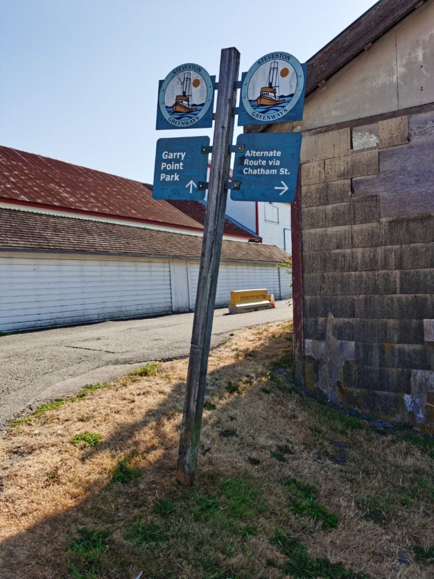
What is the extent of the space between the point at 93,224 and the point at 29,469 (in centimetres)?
1383

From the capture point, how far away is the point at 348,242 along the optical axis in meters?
5.97

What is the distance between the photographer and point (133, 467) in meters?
3.87

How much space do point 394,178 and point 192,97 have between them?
3.22 metres

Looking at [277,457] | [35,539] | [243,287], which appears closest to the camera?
[35,539]

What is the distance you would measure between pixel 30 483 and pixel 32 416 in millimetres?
1334

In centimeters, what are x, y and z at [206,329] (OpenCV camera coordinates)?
(-9, 34, 362)

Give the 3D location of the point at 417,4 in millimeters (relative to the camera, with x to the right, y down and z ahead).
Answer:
(2609, -3702, 5559)

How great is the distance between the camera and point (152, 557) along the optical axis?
290cm

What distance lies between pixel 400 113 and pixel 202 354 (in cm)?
438

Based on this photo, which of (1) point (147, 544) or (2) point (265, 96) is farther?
(2) point (265, 96)

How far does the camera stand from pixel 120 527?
3.14 m

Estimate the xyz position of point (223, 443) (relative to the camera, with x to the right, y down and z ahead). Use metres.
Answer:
(0.07, 1.65, 4.60)

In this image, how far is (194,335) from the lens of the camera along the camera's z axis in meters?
3.65

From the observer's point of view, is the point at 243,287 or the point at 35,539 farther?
the point at 243,287

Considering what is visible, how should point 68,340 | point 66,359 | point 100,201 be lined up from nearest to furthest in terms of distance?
point 66,359
point 68,340
point 100,201

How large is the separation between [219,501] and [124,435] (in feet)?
4.21

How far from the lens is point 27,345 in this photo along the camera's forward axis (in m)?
9.26

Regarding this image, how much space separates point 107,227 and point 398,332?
1345 cm

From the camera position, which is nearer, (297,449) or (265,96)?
(265,96)

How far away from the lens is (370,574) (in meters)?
3.07

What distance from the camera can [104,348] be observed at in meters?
8.67

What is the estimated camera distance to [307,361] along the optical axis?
631 cm
